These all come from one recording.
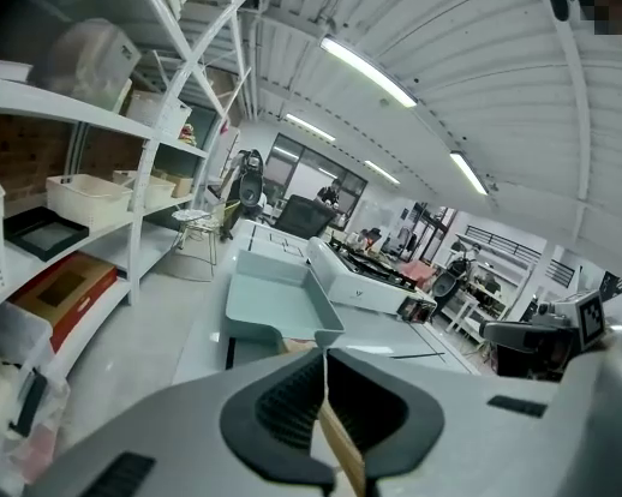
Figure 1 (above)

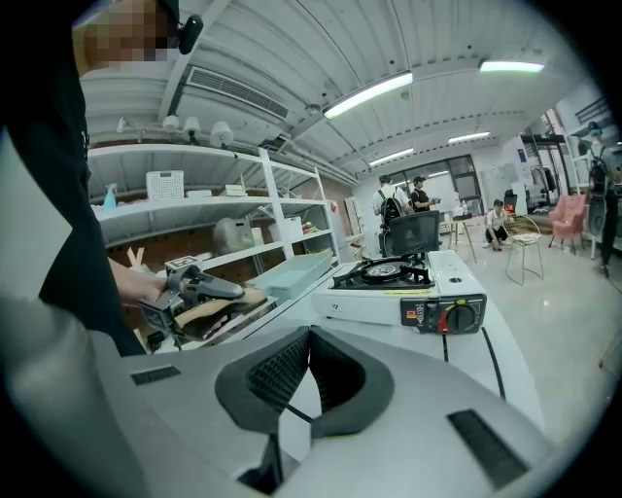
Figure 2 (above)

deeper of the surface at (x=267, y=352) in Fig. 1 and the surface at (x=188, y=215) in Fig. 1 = the surface at (x=188, y=215) in Fig. 1
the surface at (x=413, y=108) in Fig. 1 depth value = 6.4 feet
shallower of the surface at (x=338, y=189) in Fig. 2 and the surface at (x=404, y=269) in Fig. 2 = the surface at (x=404, y=269) in Fig. 2
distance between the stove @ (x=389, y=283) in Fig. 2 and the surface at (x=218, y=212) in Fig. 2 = 4.4 feet
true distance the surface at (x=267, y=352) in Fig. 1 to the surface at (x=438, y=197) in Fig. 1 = 18.3 feet
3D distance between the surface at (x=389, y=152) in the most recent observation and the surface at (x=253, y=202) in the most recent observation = 15.0 feet
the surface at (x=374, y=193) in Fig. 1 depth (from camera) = 15.7 feet
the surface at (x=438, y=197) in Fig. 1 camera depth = 13.9 feet
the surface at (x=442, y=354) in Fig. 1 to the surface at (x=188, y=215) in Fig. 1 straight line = 6.0 feet
